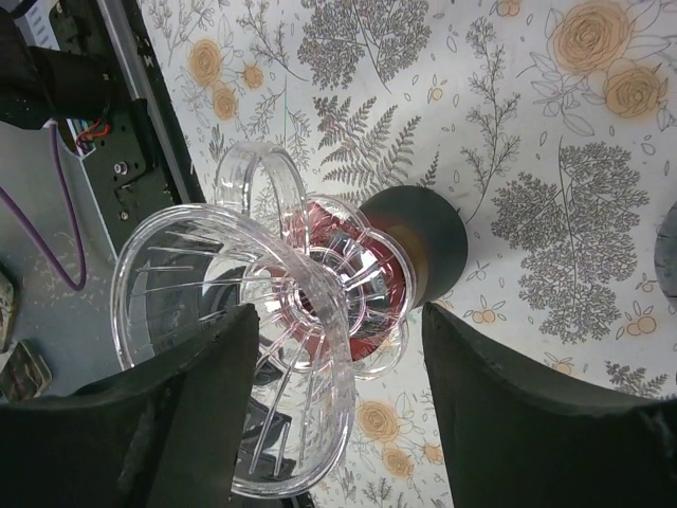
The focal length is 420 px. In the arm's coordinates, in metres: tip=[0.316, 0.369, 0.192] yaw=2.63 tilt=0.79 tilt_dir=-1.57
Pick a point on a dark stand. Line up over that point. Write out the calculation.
Dark stand: pixel (421, 241)
Spot straight below the gripper: (390, 277)
Error right in the picture ≈ -0.001 m
Error up in the picture ≈ 0.008 m
Picture right, in the arm's axes = (cos(yaw), sin(yaw)) = (cos(2.63), sin(2.63)) = (-0.872, 0.490)
Picture up, in the arm's axes = (-sin(yaw), cos(yaw)) = (-0.490, -0.872)
Move = error right × picture right + error up × picture up = -0.001 × (-0.872, 0.490) + 0.008 × (-0.490, -0.872) = (-0.003, -0.007) m
Target = tip + move = (0.316, 0.369) + (-0.003, -0.007) = (0.313, 0.362) m
Length of the move = √((-0.003)² + (-0.007)²) = 0.008 m
Lined up before moving (within 0.02 m)? 0.008 < 0.02, so yes
